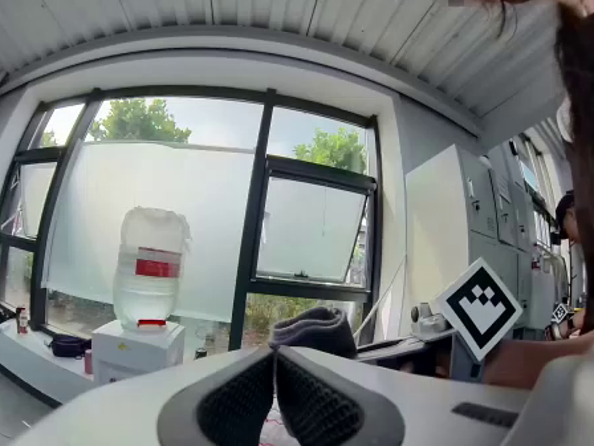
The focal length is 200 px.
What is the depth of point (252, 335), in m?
1.30
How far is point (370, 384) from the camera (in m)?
0.06
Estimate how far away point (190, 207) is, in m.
1.32
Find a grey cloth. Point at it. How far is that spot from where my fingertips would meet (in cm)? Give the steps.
Where the fingertips would meet: at (285, 338), depth ≈ 11.0 cm
Grey cloth: at (320, 328), depth ≈ 18.1 cm
Forward = object depth - fingertip depth = 18.1 - 11.0 = 7.1 cm
Right of the fingertips ≈ 3.8 cm
Down from the fingertips ≈ 2.5 cm
Distance = sqrt(forward^2 + right^2 + down^2) = sqrt(7.1^2 + 3.8^2 + 2.5^2) = 8.4 cm
